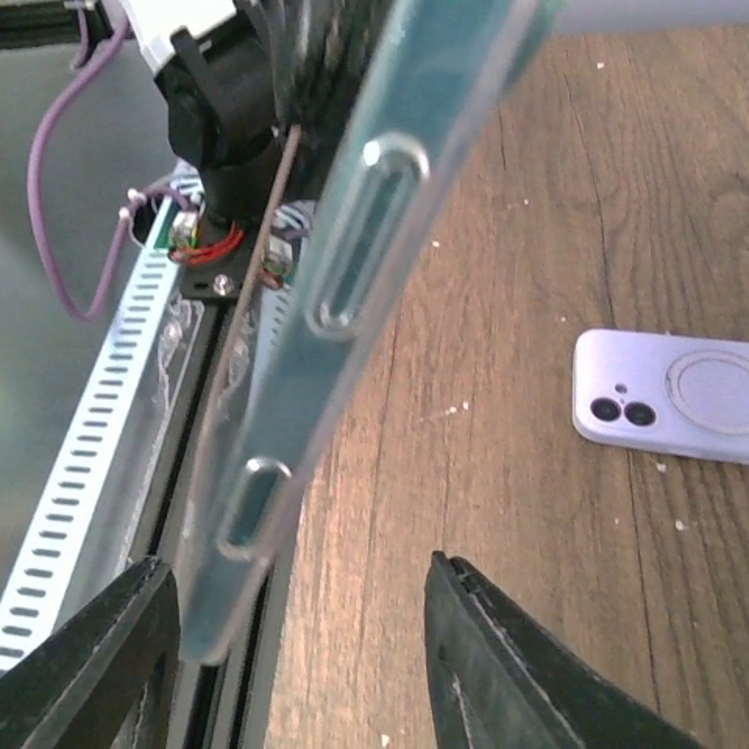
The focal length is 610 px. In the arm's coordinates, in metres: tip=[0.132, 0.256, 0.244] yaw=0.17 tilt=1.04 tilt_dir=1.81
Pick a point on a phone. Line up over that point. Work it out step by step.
Phone: pixel (681, 397)
Going straight down, the gripper lands at: (356, 725)
Error right in the image ≈ 0.191 m
Error up in the image ≈ 0.160 m
Image right, in the arm's axes = (cos(yaw), sin(yaw)) = (cos(0.17), sin(0.17)) = (0.986, 0.169)
Image up, in the arm's axes = (-sin(yaw), cos(yaw)) = (-0.169, 0.986)
Move = error right × image right + error up × image up = 0.191 × (0.986, 0.169) + 0.160 × (-0.169, 0.986) = (0.161, 0.190) m
New position = tip + move = (0.132, 0.256) + (0.161, 0.190) = (0.293, 0.446) m
Length of the move = √(0.161² + 0.190²) = 0.249 m
Lined up to begin with (within 0.02 m)? 0.249 ≥ 0.02, so no
